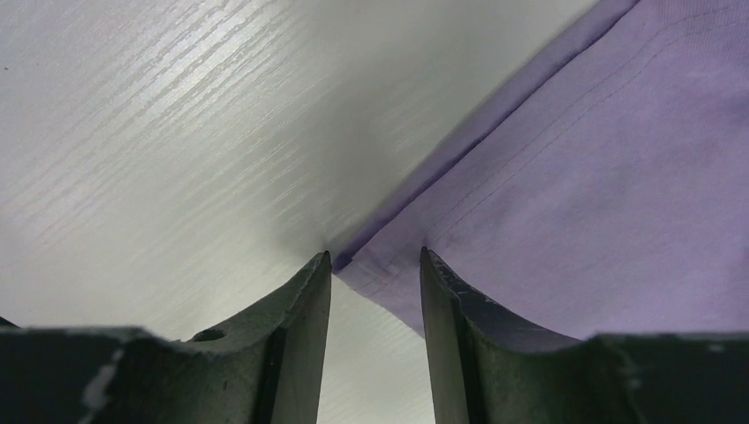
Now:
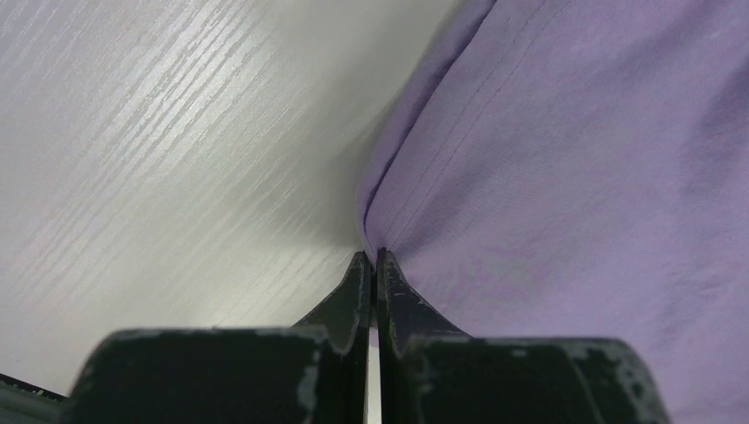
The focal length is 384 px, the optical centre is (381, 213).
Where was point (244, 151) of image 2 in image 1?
[306, 139]
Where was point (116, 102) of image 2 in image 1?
[186, 66]
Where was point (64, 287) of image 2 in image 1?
[92, 246]
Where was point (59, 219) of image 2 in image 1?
[102, 176]
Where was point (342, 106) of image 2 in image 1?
[415, 110]
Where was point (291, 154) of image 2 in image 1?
[352, 150]
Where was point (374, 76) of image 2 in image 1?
[455, 85]
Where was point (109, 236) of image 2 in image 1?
[149, 201]
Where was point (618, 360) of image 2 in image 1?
on the gripper
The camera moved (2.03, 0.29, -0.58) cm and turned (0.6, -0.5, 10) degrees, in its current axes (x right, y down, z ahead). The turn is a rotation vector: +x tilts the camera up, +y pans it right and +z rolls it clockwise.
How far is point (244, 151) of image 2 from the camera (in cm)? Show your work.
Same point in image 1: (306, 139)
Lens distortion: small
With the camera's turn undone = (306, 139) rotated by (-0.6, 0.5, -10) degrees = (298, 157)
Parallax in x = 298 − 244 = 54 px
Pixels from centre = 298 − 381 = -83 px
Depth = (focal length × move right − pixels from centre × move ahead) ÷ parallax = (384 × 2.03 − (-83) × (-0.58)) ÷ 54 = (779.52 − 48.14) ÷ 54 = 731.38 ÷ 54 = 13.5 cm
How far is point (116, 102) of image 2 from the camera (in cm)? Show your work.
Same point in image 1: (186, 66)
Lens distortion: small
With the camera's turn undone = (186, 66) rotated by (-0.6, 0.5, -10) degrees = (169, 107)
Parallax in x = 169 − 116 = 53 px
Pixels from centre = 169 − 381 = -212 px
Depth = (focal length × move right − pixels from centre × move ahead) ÷ parallax = (384 × 2.03 − (-212) × (-0.58)) ÷ 53 = (779.52 − 122.96) ÷ 53 = 656.56 ÷ 53 = 12.4 cm
